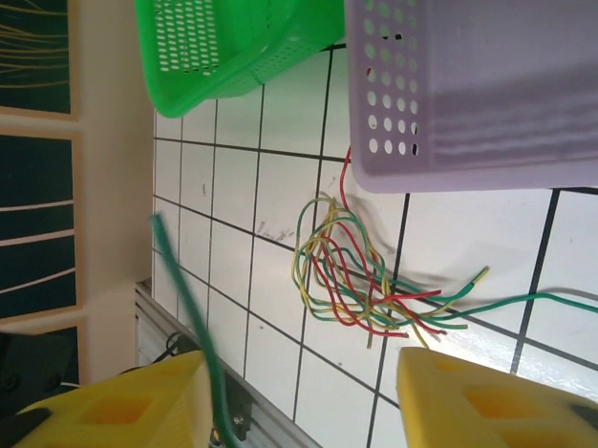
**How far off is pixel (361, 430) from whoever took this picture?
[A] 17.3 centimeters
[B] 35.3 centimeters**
B

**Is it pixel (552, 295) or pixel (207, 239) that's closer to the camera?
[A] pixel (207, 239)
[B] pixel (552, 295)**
B

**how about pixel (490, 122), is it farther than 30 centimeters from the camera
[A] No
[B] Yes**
A

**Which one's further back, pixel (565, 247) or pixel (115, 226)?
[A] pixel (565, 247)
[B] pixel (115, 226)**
B

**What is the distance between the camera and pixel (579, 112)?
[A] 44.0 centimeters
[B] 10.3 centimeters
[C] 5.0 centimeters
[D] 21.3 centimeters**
D

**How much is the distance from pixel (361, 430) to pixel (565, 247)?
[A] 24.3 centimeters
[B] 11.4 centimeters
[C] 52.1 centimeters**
A

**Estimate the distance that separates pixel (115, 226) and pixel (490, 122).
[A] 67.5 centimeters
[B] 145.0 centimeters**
A

